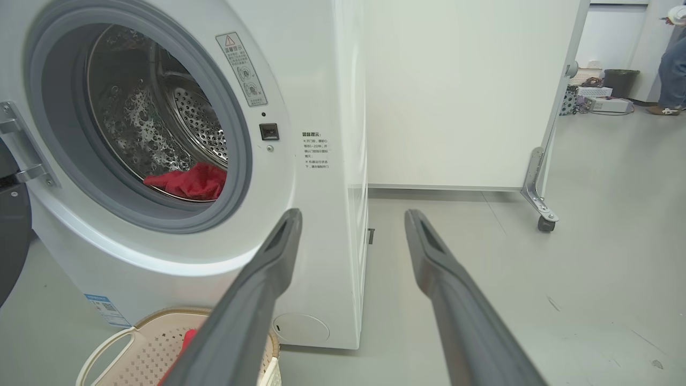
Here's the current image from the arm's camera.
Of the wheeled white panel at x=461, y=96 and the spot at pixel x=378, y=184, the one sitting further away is the spot at pixel x=378, y=184.
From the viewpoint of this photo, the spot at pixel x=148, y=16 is 0.28 m away.
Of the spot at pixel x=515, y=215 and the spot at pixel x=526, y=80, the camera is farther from the spot at pixel x=515, y=215.
